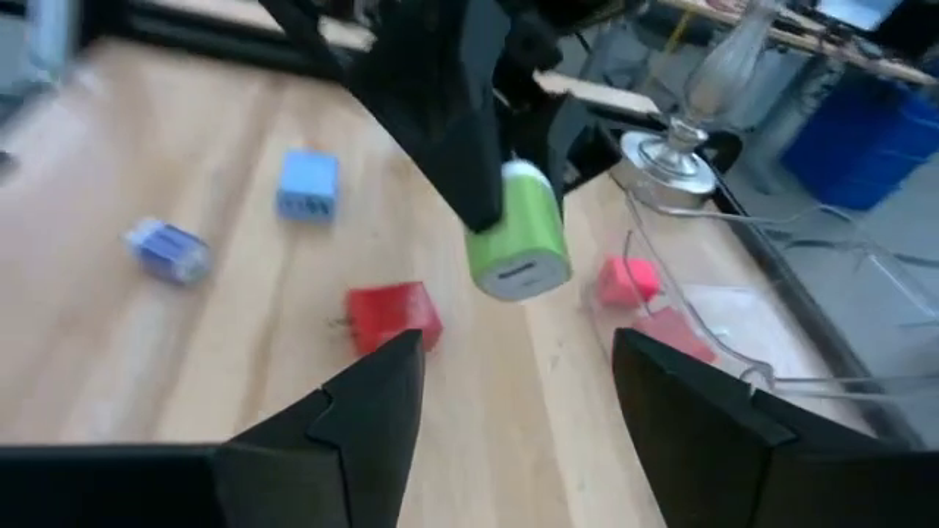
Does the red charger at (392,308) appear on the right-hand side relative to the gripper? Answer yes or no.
no

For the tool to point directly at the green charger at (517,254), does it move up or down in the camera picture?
up

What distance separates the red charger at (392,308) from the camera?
32.0 centimeters

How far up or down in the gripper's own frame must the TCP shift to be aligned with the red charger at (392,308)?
down by 8.4 centimeters

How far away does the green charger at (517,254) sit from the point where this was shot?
13.7 centimeters

